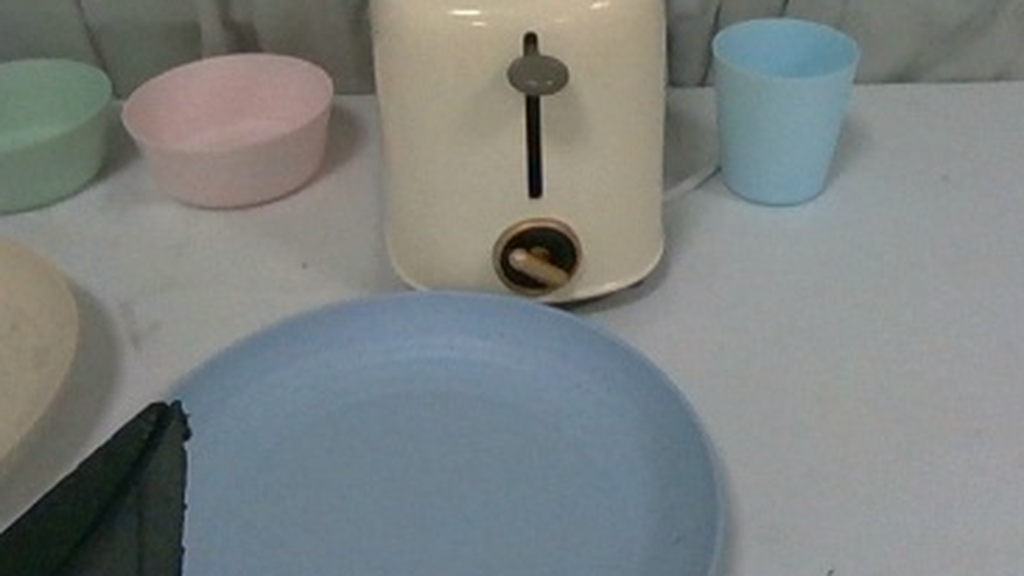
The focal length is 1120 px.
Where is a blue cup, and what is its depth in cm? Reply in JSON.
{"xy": [784, 107], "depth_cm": 57.0}
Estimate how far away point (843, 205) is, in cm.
60.7
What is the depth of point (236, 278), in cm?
56.2
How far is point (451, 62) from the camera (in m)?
0.459
